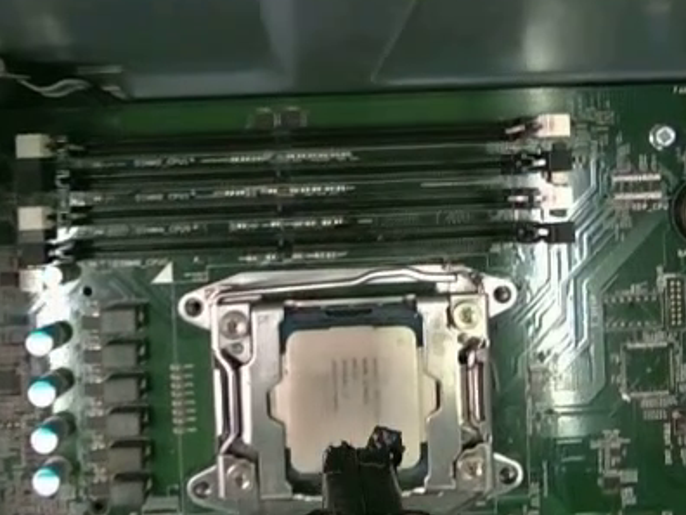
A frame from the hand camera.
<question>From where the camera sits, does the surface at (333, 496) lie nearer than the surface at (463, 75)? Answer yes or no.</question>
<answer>yes</answer>
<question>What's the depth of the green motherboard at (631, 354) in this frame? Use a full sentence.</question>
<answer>The green motherboard at (631, 354) lies at roughly 0.221 m from the camera.</answer>
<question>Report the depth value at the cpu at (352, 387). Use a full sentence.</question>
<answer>The z-distance from the camera to the cpu at (352, 387) is 0.208 m.</answer>
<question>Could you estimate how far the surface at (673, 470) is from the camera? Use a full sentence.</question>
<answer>The estimated depth of the surface at (673, 470) from the camera is 0.225 m.</answer>
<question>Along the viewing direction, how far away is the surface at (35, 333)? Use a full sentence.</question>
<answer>The surface at (35, 333) is at a depth of 0.201 m.</answer>
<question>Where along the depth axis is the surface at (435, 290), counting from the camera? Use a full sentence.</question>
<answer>The distance from the camera to the surface at (435, 290) is 0.211 m.</answer>
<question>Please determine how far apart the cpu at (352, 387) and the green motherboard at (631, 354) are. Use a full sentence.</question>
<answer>The Euclidean distance from the cpu at (352, 387) to the green motherboard at (631, 354) measures 0.089 m.</answer>
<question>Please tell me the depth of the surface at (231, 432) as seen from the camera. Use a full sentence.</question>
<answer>Seen from the camera, the surface at (231, 432) lies at a depth of 0.210 m.</answer>
